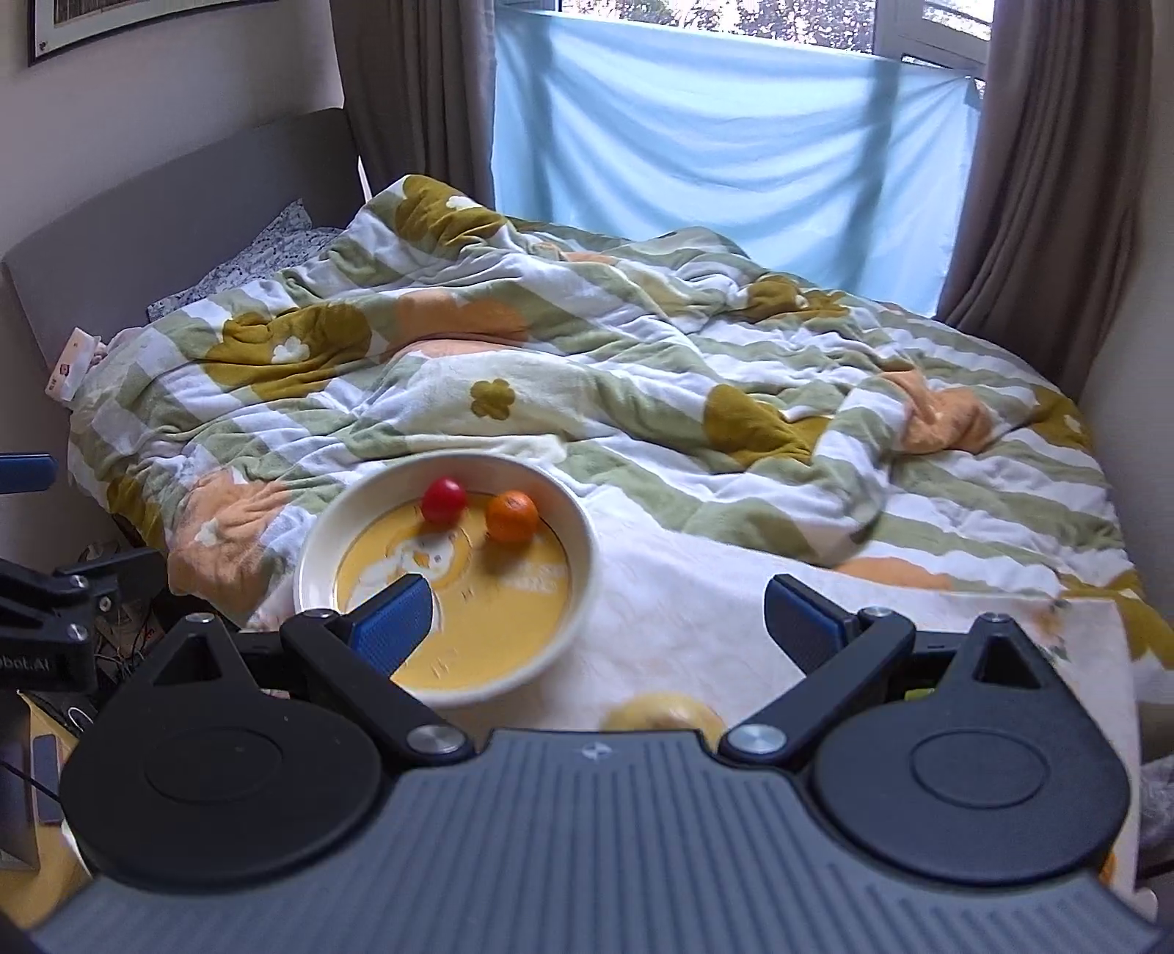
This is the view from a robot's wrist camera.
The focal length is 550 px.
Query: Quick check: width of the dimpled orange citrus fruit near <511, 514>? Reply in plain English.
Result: 1.4 inches wide.
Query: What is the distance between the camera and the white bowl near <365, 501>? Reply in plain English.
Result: About 14.2 inches from the camera.
